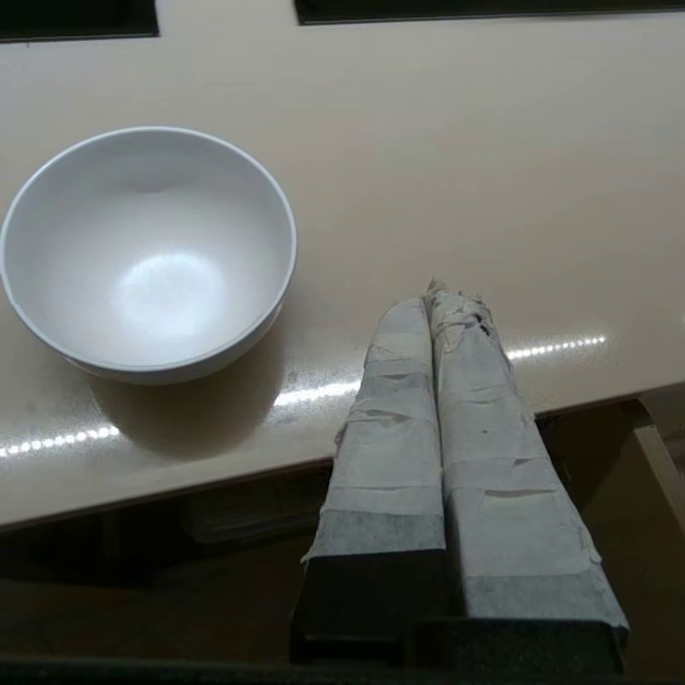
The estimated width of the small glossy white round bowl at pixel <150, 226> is 115 millimeters.
